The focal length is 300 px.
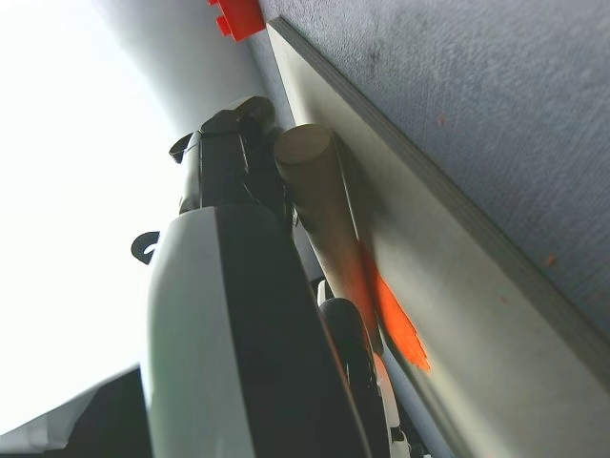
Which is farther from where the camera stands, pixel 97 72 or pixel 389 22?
pixel 97 72

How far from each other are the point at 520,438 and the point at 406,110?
118 millimetres

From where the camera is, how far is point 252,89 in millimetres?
273

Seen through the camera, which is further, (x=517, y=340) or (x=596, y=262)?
(x=517, y=340)

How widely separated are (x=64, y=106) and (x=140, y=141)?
62 millimetres

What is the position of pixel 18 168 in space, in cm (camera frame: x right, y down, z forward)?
(-27.5, -7.9, 26.3)

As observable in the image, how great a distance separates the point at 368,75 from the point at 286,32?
65 mm

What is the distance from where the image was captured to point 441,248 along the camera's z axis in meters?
0.092

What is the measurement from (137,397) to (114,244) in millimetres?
353

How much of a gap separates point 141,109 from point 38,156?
0.106 metres

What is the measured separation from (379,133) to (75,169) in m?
0.317

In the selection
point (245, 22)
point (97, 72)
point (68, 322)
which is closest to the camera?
point (245, 22)

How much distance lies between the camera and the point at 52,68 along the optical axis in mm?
221

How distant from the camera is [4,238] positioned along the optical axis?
30.2 cm

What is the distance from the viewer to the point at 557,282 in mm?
61

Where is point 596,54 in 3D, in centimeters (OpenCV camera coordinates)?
(3.7, -2.6, 3.7)

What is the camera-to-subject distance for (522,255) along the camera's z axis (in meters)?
0.067

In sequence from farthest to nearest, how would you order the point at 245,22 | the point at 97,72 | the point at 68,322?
the point at 68,322
the point at 97,72
the point at 245,22

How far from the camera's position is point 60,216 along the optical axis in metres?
0.309

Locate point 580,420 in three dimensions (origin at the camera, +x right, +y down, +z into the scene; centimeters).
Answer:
(6.2, 3.9, 6.7)

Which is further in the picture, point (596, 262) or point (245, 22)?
point (245, 22)

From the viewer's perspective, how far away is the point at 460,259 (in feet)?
0.278

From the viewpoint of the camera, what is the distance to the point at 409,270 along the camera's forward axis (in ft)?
0.423
